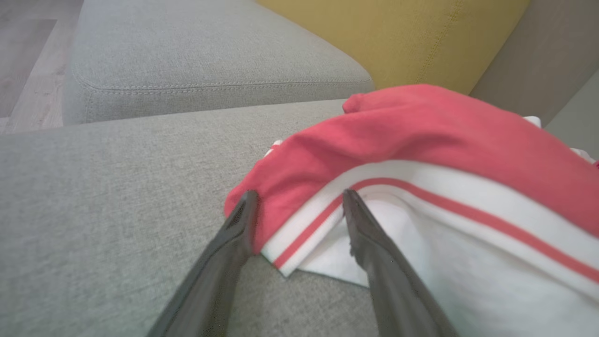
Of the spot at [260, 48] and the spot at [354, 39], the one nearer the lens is the spot at [260, 48].
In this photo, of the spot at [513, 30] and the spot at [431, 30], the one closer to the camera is the spot at [431, 30].
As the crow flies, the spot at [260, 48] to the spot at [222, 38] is 2.4 inches.
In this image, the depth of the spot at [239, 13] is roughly 19.2 inches.
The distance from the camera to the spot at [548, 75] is 20.0 inches.
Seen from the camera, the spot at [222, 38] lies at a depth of 14.4 inches.
